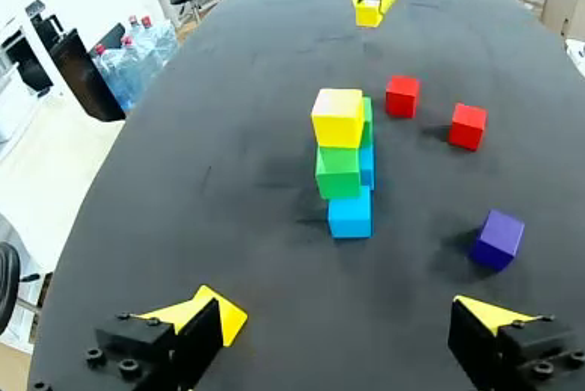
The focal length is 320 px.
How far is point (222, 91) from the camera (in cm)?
39.5
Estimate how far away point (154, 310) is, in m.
0.225
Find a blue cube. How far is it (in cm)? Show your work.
Pixel: (347, 215)
Opposite edges: (327, 212), (371, 212)
Span in the image = 371 - 327 = 44 px
Physical span: about 3.2 cm
Distance = focal length * physical span / span in the image = 320 * 3.2 / 44 = 23.3 cm
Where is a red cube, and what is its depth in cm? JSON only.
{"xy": [468, 124], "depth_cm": 27.0}
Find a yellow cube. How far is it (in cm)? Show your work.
Pixel: (338, 109)
Opposite edges: (336, 89), (336, 147)
Span in the image = 147 - 89 = 58 px
Physical span: about 4.1 cm
Distance = focal length * physical span / span in the image = 320 * 4.1 / 58 = 22.6 cm
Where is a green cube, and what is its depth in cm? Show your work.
Pixel: (338, 163)
Opposite edges: (337, 148), (337, 197)
Span in the image = 197 - 148 = 49 px
Physical span: about 3.5 cm
Distance = focal length * physical span / span in the image = 320 * 3.5 / 49 = 22.9 cm
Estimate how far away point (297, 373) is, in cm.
19.1
